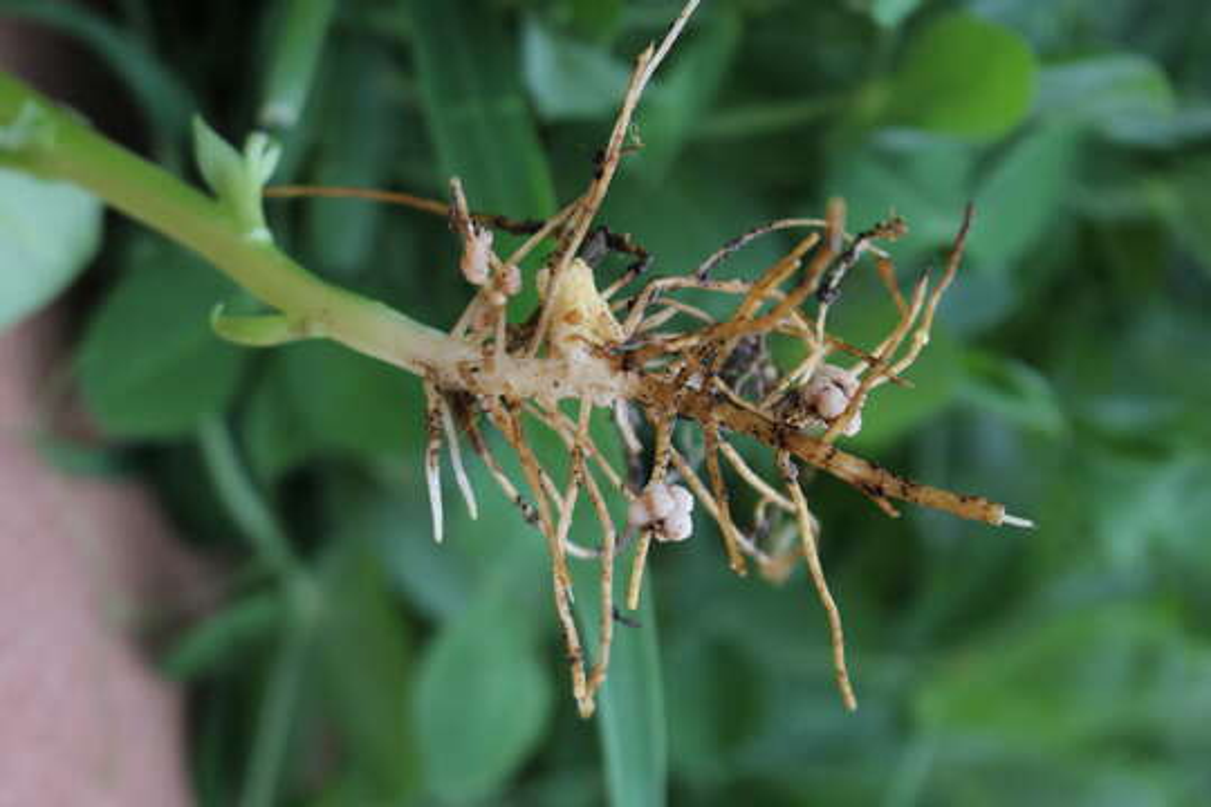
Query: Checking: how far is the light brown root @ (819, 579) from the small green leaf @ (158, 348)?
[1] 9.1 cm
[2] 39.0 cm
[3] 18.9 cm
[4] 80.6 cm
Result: 1
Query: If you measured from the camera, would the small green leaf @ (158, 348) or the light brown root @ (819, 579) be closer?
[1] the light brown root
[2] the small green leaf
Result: 1
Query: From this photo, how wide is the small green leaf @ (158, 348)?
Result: 2.1 cm
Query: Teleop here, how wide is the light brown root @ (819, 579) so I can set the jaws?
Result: 0.1 cm
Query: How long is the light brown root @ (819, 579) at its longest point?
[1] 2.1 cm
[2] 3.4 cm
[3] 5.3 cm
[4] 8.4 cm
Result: 1
